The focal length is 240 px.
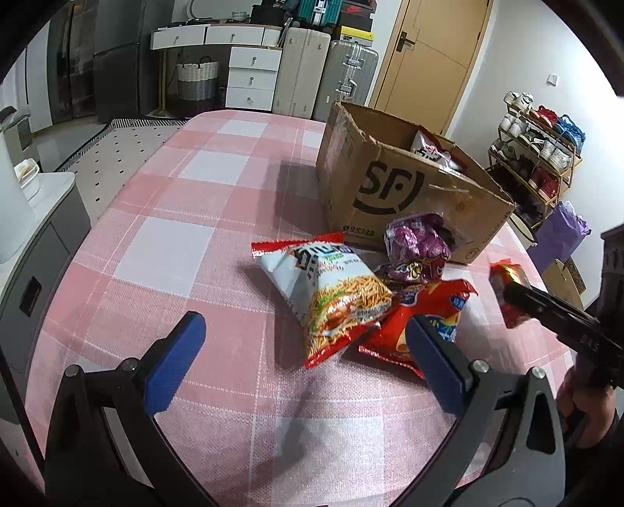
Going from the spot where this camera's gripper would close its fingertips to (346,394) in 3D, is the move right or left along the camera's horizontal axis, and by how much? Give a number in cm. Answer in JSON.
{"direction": "right", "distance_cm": 2.9}

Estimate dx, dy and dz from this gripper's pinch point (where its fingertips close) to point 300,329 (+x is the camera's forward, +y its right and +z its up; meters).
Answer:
(0.065, -0.006, -0.030)

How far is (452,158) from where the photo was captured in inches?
13.81

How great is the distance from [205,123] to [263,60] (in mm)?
1505

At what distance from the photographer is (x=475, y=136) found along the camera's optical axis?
206.9cm

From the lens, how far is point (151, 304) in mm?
172

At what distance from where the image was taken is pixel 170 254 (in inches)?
8.32

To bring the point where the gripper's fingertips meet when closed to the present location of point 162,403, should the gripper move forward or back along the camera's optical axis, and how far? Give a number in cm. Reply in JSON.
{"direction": "back", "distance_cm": 6.9}

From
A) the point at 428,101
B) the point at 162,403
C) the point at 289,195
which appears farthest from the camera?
the point at 428,101

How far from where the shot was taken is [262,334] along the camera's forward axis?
0.184 m

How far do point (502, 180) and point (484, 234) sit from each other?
2.048 m

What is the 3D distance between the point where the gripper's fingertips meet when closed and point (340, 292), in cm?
4.2

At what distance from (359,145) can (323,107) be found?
6.165ft

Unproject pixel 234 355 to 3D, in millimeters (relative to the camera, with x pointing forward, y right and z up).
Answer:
(166, -55, -79)

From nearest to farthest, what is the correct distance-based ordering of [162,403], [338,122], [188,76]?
1. [162,403]
2. [338,122]
3. [188,76]

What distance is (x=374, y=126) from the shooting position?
336 mm

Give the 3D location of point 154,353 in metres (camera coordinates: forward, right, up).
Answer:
(0.071, -0.057, -0.038)

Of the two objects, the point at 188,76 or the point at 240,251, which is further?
the point at 188,76

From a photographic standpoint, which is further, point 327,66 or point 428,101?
point 428,101

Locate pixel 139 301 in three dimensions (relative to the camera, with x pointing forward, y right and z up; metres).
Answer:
(0.169, -0.145, -0.044)

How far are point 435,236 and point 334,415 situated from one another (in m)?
0.185

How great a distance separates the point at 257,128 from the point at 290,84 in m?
1.522

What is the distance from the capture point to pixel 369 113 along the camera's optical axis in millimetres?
320

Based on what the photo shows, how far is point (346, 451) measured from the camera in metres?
0.130

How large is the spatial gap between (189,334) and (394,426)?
0.549 ft

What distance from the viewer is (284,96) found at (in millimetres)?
1657

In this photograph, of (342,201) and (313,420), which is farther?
(342,201)
